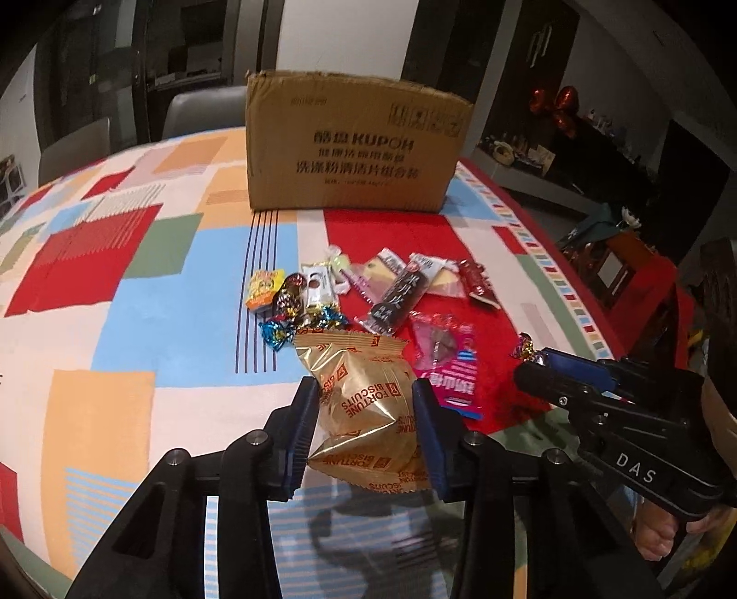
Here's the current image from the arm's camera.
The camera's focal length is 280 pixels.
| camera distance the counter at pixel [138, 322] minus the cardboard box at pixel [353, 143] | -6.8 cm |
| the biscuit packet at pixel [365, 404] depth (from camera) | 11.3 cm |
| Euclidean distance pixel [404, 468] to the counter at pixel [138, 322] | 22.3 cm |
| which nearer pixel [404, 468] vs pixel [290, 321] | pixel [404, 468] |
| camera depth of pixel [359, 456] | 10.6 cm |
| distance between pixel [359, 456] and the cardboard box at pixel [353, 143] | 26.8 cm |
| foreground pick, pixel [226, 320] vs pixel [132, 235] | pixel [226, 320] |
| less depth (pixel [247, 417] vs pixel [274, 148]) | pixel [247, 417] |
